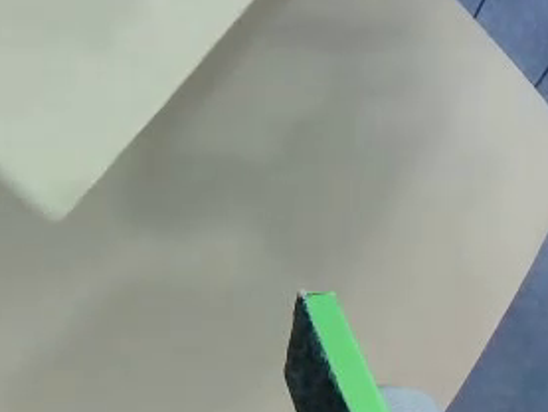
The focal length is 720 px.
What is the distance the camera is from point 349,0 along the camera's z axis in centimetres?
44.6

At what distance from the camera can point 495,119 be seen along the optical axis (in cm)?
50.1

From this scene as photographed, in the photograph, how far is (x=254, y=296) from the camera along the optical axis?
42.4 centimetres

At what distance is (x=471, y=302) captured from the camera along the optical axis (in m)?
0.49

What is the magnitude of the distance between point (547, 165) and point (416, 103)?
134 mm

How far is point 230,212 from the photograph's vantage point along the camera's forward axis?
41.6 cm

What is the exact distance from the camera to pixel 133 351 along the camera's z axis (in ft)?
1.29

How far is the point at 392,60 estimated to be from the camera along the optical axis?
461mm

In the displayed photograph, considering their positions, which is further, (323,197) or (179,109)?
(323,197)

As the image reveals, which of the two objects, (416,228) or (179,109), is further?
(416,228)

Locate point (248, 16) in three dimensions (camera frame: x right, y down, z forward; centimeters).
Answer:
(-1.4, -11.2, 41.7)

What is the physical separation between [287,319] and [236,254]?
0.05 m

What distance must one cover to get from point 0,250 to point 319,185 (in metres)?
0.19

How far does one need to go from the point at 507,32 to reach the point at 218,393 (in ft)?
4.84

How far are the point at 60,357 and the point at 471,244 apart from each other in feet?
0.94

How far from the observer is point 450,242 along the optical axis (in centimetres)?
48.4

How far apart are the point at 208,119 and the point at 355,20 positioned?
12.1 cm

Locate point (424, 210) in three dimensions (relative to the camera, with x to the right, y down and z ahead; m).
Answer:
(0.101, 0.004, 0.474)

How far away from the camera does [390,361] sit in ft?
1.53

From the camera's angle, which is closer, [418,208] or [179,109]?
[179,109]

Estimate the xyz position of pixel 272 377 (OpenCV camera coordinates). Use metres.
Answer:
(0.001, 0.105, 0.431)
